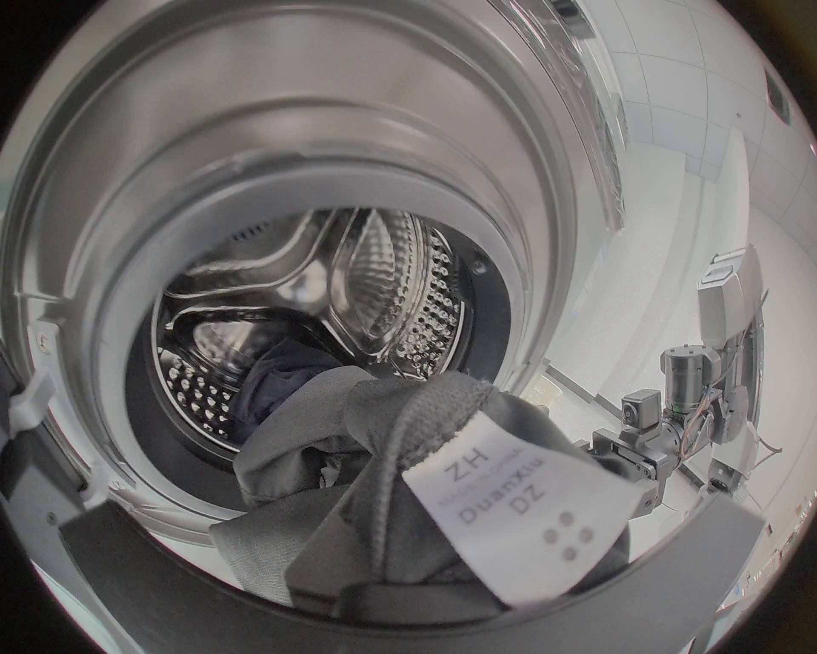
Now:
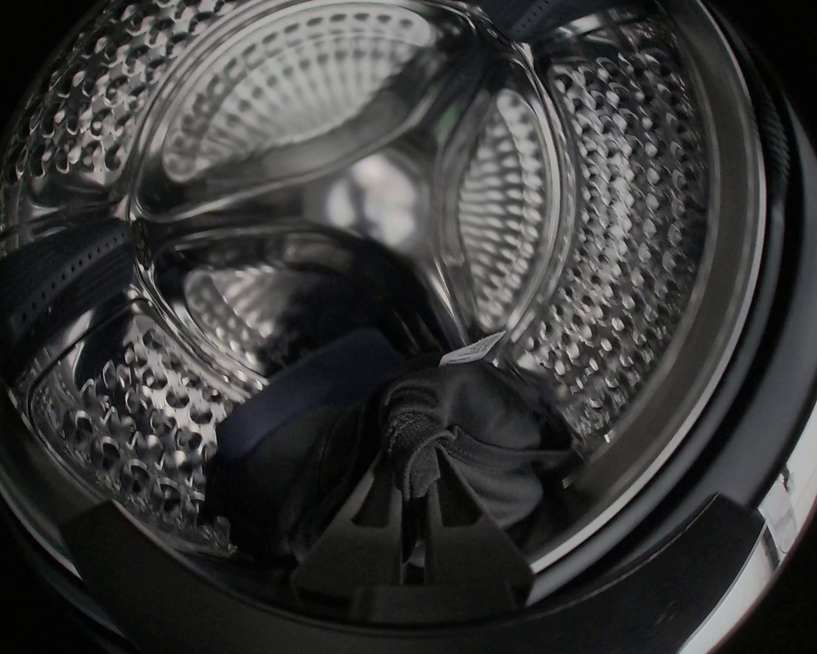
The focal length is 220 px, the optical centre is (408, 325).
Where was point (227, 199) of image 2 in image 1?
[221, 288]
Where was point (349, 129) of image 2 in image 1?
[284, 254]
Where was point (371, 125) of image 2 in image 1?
[295, 251]
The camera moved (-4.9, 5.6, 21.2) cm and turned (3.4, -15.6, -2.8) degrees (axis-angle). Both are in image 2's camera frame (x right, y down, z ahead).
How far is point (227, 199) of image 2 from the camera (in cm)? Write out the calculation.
In image 1: (221, 288)
Lens distortion: too large to triangulate
Depth by eye ≈ 13.8 cm
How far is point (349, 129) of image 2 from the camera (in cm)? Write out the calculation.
In image 1: (284, 254)
Lens distortion: too large to triangulate
Depth by eye ≈ 13.3 cm
